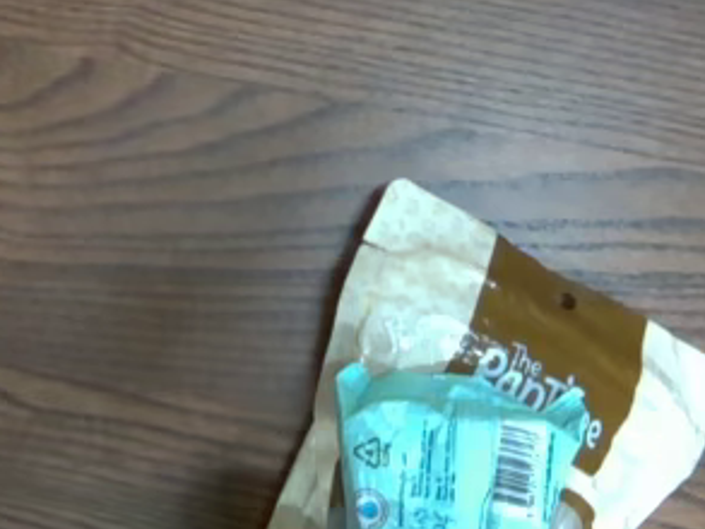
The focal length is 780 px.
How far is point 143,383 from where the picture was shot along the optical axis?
0.959ft

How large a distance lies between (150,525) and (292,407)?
2.77 inches

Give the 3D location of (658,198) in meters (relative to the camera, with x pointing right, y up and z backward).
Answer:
(0.116, 0.025, -0.303)

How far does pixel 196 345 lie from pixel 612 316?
155mm

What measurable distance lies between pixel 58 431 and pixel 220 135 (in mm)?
128

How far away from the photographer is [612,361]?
28.0 cm

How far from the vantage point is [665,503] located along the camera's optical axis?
0.986ft

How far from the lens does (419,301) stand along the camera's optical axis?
0.864ft

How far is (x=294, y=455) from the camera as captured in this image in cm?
29.4

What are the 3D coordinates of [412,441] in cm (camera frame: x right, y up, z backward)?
(1.8, -5.6, -24.5)

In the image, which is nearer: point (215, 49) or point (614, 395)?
point (614, 395)

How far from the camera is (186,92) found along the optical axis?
11.64 inches

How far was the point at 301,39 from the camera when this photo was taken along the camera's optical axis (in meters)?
0.298

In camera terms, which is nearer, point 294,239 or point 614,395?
point 614,395

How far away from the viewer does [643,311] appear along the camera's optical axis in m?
0.302

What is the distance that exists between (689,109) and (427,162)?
0.102m

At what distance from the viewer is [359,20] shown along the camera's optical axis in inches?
11.79

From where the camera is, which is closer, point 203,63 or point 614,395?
point 614,395

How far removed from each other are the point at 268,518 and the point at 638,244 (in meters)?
0.175

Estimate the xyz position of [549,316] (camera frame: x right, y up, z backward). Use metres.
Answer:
(0.068, -0.018, -0.276)

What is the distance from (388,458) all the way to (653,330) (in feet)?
0.394
